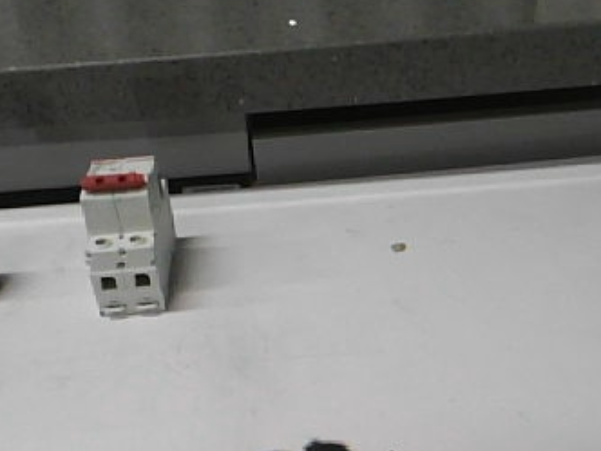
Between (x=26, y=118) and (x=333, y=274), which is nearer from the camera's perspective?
(x=333, y=274)

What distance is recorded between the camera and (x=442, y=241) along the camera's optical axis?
0.522 meters

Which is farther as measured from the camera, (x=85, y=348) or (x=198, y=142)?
(x=198, y=142)

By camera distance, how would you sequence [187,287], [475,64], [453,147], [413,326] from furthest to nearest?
1. [453,147]
2. [475,64]
3. [187,287]
4. [413,326]

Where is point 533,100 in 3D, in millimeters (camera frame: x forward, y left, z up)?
(593, -153, 82)

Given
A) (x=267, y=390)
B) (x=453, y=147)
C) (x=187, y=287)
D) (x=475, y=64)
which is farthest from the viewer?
(x=453, y=147)

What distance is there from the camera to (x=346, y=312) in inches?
18.40

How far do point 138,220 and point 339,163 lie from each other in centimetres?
17.6

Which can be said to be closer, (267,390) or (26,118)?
(267,390)

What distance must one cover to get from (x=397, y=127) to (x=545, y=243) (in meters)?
0.130

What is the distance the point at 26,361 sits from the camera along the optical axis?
0.451 m

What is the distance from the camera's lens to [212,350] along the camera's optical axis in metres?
0.447

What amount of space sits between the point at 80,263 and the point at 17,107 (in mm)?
107

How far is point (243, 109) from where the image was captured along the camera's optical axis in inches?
22.08

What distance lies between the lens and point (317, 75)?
1.809 ft

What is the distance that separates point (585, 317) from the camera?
17.72 inches

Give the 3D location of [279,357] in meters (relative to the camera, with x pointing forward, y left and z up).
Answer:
(0.438, 0.010, -0.065)

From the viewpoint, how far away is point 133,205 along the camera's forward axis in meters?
0.460

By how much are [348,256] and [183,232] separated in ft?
0.353

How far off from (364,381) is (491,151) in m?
0.238

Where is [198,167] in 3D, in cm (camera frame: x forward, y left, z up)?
(59.1, 6.8, 3.8)

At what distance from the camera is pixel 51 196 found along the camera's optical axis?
59.9 cm
